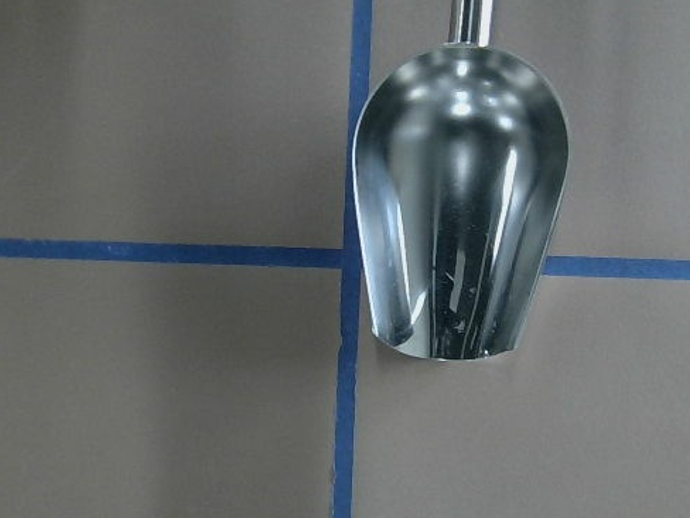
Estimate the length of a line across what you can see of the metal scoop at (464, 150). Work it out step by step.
Actual span ≈ 9.7 cm
Endpoints: (352, 150), (567, 150)
Span in the image = 567 − 352 = 215 px
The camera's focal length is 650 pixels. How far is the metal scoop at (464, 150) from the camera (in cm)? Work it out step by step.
Distance = focal length × actual span ÷ span in the image = 650 × 9.7 ÷ 215 = 29.3 cm
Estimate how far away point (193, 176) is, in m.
0.341
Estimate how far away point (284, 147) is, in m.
0.339
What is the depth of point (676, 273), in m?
0.330
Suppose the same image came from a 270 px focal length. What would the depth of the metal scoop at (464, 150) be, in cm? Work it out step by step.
Distance = focal length × actual span ÷ span in the image = 270 × 9.7 ÷ 215 = 12.2 cm
